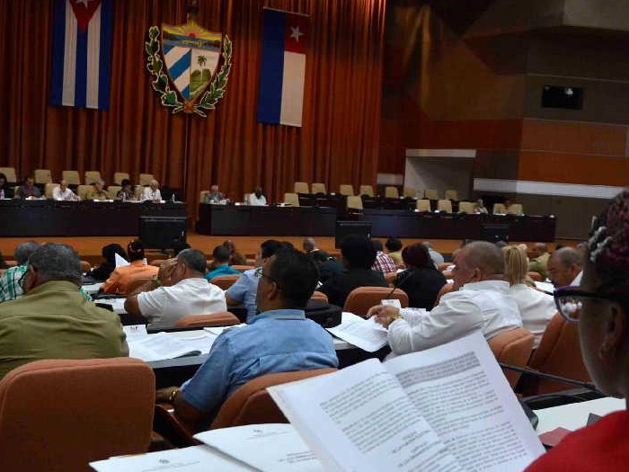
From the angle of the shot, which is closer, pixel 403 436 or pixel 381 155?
pixel 403 436

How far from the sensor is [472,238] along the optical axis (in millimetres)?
15235

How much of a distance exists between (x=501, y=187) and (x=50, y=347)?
1592 cm

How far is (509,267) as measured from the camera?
3839 millimetres

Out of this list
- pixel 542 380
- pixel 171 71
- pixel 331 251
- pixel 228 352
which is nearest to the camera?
pixel 228 352

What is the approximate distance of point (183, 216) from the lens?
504 inches

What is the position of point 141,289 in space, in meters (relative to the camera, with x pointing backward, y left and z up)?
(-4.63, 1.08, -0.34)

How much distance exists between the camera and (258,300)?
2622 mm

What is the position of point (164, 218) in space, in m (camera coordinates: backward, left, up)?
(-11.02, 2.22, 0.27)

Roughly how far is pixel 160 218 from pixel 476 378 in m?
10.1

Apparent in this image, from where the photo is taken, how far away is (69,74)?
14.5 meters

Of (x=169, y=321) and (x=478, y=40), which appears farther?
(x=478, y=40)

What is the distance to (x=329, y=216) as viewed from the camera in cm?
1438

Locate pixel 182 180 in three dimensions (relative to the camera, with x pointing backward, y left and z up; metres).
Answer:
(-16.37, 2.90, 1.23)

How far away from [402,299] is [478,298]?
1722 mm

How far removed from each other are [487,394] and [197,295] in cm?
302

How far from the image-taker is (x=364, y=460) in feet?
3.22

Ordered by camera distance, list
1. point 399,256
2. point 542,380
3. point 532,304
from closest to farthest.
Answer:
point 542,380 < point 532,304 < point 399,256

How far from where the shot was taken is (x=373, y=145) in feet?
61.0

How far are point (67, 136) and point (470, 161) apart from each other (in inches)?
393

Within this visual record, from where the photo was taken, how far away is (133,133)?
1568 centimetres

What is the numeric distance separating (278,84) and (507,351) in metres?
14.6

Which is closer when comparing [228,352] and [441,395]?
[441,395]
